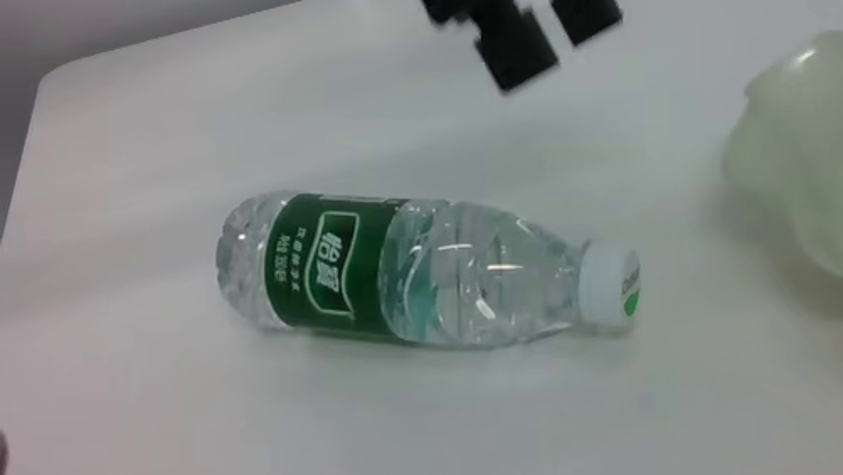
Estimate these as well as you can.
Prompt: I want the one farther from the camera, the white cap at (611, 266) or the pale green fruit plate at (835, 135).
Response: The pale green fruit plate.

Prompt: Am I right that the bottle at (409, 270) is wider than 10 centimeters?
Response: No.

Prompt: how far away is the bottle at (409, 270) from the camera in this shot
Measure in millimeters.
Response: 404 millimeters.

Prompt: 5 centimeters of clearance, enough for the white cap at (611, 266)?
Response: Yes.

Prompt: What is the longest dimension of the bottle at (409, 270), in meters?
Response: 0.181 meters.

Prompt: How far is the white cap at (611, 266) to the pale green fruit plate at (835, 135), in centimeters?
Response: 14.9 centimeters.

